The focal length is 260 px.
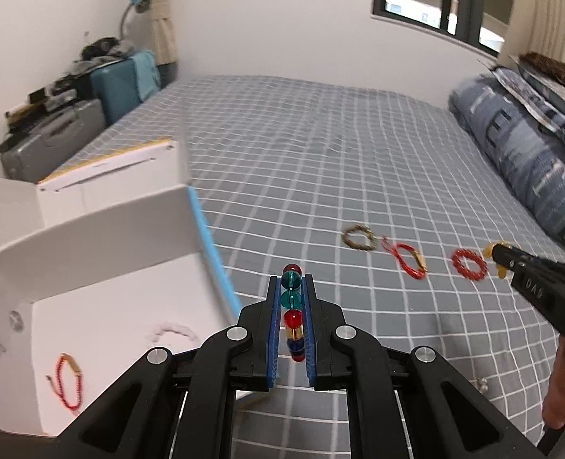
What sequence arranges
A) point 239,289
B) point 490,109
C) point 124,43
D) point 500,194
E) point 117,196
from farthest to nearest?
1. point 124,43
2. point 490,109
3. point 500,194
4. point 117,196
5. point 239,289

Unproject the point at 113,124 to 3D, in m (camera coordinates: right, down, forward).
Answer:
(-0.720, -0.438, 0.845)

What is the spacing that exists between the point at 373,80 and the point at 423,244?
0.957m

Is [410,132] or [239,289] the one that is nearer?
[239,289]

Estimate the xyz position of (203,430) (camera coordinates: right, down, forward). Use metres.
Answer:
(-0.017, 0.043, 0.041)

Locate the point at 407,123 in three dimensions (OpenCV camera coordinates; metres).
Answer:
(0.488, -0.413, 0.857)

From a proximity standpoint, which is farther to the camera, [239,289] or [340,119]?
[340,119]

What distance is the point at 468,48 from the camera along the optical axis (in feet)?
2.428

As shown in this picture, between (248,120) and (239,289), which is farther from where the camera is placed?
(248,120)

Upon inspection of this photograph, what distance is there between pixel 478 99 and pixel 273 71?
94.9 centimetres

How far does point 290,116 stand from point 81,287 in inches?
31.86

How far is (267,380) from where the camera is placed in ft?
0.214

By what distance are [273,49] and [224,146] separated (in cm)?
70.3

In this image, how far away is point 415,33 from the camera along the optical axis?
793mm

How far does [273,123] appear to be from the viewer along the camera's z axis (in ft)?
2.615

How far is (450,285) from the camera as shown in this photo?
0.341 meters

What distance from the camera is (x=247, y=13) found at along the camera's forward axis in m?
0.871

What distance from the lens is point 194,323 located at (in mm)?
289

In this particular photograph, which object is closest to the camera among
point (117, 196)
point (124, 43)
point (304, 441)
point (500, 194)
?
point (304, 441)

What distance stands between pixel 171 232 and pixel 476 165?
960 millimetres

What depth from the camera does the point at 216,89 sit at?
981mm

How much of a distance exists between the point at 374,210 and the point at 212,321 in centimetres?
35.7

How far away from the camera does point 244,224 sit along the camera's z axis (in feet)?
1.392
